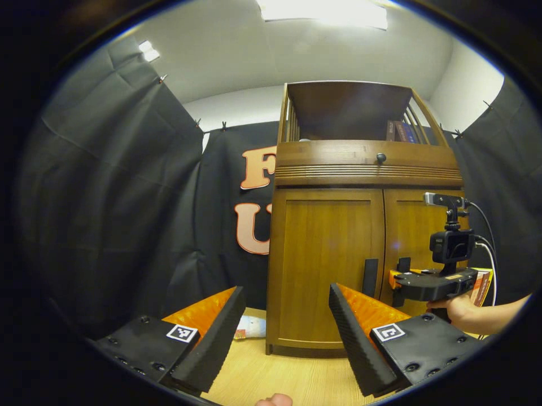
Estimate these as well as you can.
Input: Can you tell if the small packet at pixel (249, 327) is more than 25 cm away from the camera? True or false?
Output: True
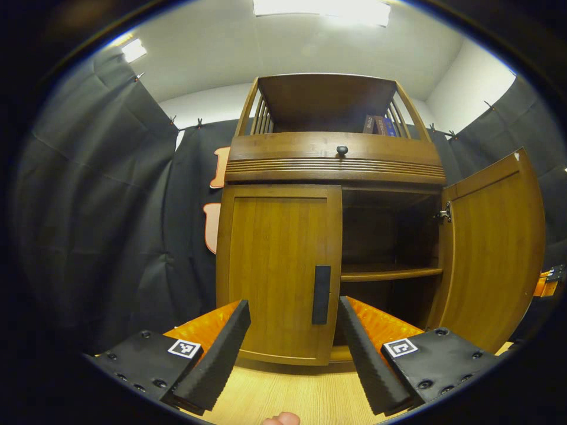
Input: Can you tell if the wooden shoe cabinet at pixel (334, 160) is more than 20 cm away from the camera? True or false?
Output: True
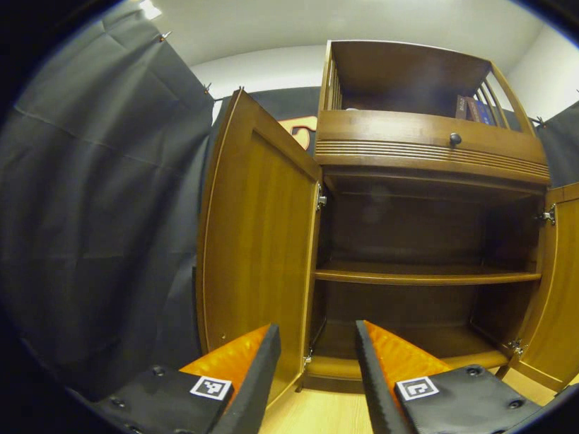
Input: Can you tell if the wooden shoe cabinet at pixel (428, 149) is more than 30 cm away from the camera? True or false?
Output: True
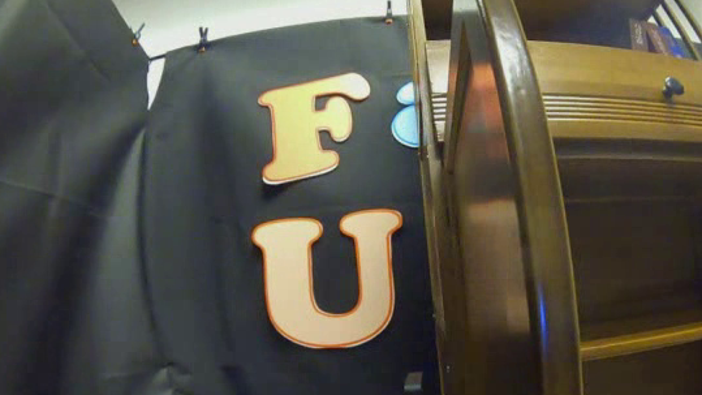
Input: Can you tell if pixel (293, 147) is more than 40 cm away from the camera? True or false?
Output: True
